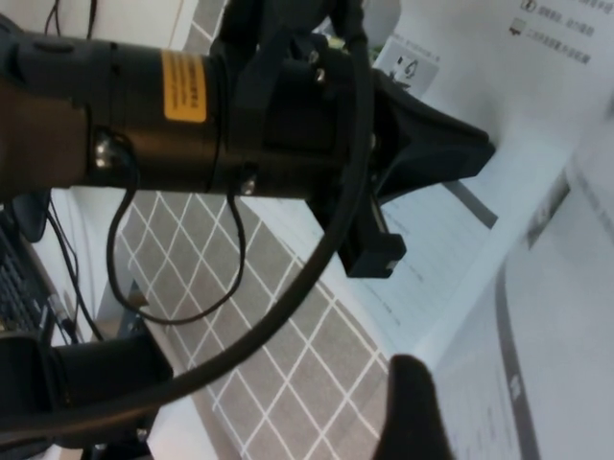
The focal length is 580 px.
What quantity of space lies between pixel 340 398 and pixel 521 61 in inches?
9.18

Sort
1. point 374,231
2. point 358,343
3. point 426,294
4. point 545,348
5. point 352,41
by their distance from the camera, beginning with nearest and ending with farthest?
point 352,41, point 374,231, point 545,348, point 426,294, point 358,343

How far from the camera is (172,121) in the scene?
0.679 feet

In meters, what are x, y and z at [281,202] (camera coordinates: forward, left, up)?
(0.423, 0.017, 0.029)

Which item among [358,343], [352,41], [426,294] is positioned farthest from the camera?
[358,343]

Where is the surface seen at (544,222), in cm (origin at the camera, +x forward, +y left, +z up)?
(26.1, -10.7, 0.9)

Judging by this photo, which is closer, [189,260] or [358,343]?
[358,343]

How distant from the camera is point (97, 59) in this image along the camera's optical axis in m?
0.202

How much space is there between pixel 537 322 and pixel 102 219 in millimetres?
520

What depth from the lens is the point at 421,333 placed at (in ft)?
1.074

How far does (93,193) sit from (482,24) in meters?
0.519

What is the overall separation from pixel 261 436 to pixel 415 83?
0.286 metres

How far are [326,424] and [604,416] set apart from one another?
192 millimetres

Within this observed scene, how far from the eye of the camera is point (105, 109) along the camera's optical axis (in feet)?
0.655

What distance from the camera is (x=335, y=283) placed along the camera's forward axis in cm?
38.6

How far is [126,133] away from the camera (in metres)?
0.203

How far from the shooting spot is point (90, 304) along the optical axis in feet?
2.259

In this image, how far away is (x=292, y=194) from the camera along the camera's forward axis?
24.0 cm

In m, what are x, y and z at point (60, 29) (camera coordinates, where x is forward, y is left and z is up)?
(0.744, 0.309, 0.271)

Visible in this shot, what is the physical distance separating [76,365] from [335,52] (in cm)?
37.9

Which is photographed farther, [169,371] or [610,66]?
[169,371]

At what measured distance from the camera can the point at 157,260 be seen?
56.1cm

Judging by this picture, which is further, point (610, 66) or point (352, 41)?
point (610, 66)
